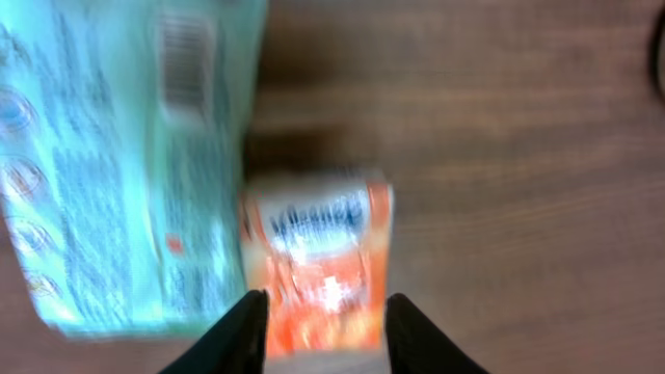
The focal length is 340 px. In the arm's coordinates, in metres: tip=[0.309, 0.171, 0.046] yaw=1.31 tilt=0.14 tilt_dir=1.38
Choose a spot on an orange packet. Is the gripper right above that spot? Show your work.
Orange packet: at (317, 218)
Spot straight below the gripper: (322, 272)
Offset right in the picture ≈ -0.001 m
Offset up in the picture ≈ 0.018 m
Picture right, in the arm's axes = (cos(yaw), sin(yaw)) = (cos(1.31), sin(1.31)) = (0.258, 0.966)
Picture up, in the arm's axes = (-sin(yaw), cos(yaw)) = (-0.966, 0.258)
Move = offset right × picture right + offset up × picture up = -0.001 × (0.258, 0.966) + 0.018 × (-0.966, 0.258) = (-0.018, 0.004) m
New position = tip + move = (0.309, 0.171) + (-0.018, 0.004) = (0.291, 0.175) m
Distance to move = √((-0.018)² + 0.004²) = 0.018 m
Lined up (within 0.02 m)? 0.018 < 0.02, so yes
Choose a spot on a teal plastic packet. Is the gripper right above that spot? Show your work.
Teal plastic packet: at (128, 72)
Spot straight below the gripper: (322, 272)
Offset right in the picture ≈ -0.052 m
Offset up in the picture ≈ 0.061 m
Picture right, in the arm's axes = (cos(yaw), sin(yaw)) = (cos(1.31), sin(1.31)) = (0.258, 0.966)
Picture up, in the arm's axes = (-sin(yaw), cos(yaw)) = (-0.966, 0.258)
Move = offset right × picture right + offset up × picture up = -0.052 × (0.258, 0.966) + 0.061 × (-0.966, 0.258) = (-0.072, -0.034) m
New position = tip + move = (0.309, 0.171) + (-0.072, -0.034) = (0.237, 0.137) m
Distance to move = √((-0.072)² + (-0.034)²) = 0.080 m
Lined up (within 0.02 m)? 0.080 ≥ 0.02, so no
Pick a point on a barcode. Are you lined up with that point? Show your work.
Barcode: at (185, 30)
Spot straight below the gripper: (322, 272)
Offset right in the picture ≈ -0.036 m
Offset up in the picture ≈ 0.071 m
Picture right, in the arm's axes = (cos(yaw), sin(yaw)) = (cos(1.31), sin(1.31)) = (0.258, 0.966)
Picture up, in the arm's axes = (-sin(yaw), cos(yaw)) = (-0.966, 0.258)
Move = offset right × picture right + offset up × picture up = -0.036 × (0.258, 0.966) + 0.071 × (-0.966, 0.258) = (-0.078, -0.016) m
New position = tip + move = (0.309, 0.171) + (-0.078, -0.016) = (0.231, 0.155) m
Distance to move = √((-0.078)² + (-0.016)²) = 0.080 m
Lined up (within 0.02 m)? 0.080 ≥ 0.02, so no
